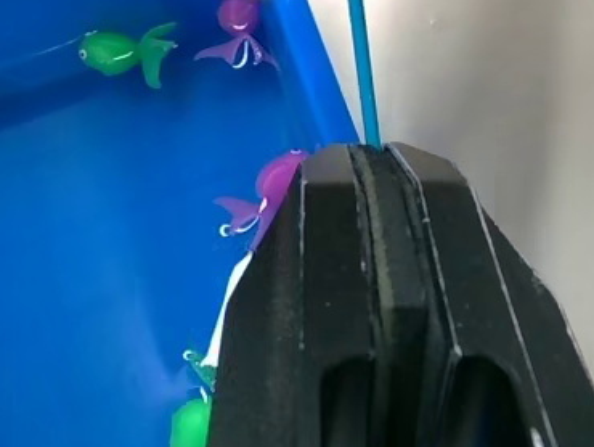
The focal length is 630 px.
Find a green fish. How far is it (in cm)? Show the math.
Pixel: (109, 53)
Edge pixels: (87, 65), (166, 55)
Size in pixels = √((166 - 87)² + (65 - 55)²) = 80 px
Physical size ≈ 3.1 cm
Depth = focal length · physical size / size in pixels = 630 · 3.1 / 80 = 24.4 cm
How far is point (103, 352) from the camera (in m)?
0.221
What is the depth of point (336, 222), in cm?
6.7
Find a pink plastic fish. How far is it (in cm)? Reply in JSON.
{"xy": [238, 13], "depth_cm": 25.0}
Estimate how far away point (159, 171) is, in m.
0.245
